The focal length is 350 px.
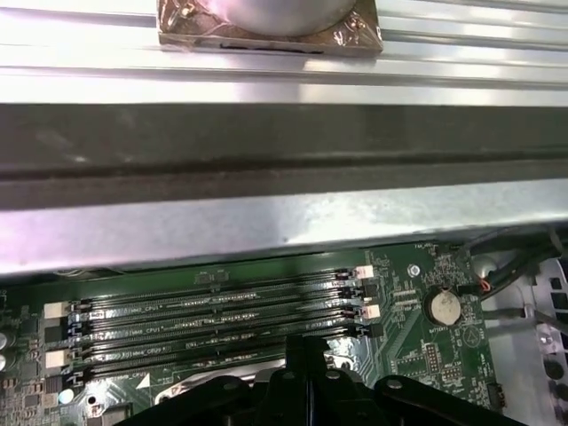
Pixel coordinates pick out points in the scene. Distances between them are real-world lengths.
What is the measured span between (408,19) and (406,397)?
0.936 ft

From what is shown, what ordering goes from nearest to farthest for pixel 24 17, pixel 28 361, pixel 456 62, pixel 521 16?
1. pixel 28 361
2. pixel 24 17
3. pixel 456 62
4. pixel 521 16

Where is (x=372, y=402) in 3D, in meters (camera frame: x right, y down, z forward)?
(0.023, 0.047, 0.089)

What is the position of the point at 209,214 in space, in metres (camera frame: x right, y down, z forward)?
(-0.009, 0.000, 0.042)

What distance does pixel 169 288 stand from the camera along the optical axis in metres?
0.18

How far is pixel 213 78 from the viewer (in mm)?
234

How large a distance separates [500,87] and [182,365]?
314 mm

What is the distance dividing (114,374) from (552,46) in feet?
1.38

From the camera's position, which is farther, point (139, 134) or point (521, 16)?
point (521, 16)

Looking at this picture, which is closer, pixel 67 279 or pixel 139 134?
pixel 139 134

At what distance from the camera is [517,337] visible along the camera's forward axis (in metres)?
0.24

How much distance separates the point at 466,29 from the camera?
29.2cm

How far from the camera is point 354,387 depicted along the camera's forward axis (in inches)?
4.03

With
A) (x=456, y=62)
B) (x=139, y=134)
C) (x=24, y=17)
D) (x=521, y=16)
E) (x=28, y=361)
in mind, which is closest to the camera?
(x=139, y=134)

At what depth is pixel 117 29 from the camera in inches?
8.88

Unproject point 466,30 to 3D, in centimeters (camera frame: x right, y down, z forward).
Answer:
(15.5, -15.6, 29.2)

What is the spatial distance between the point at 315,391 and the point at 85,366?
0.11 metres

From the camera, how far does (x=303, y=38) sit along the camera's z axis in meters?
0.24

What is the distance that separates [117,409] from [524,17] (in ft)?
1.39

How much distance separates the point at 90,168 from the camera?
0.126ft

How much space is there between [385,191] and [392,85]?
0.25 metres

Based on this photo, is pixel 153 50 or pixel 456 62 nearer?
pixel 153 50

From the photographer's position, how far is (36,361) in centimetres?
16.0
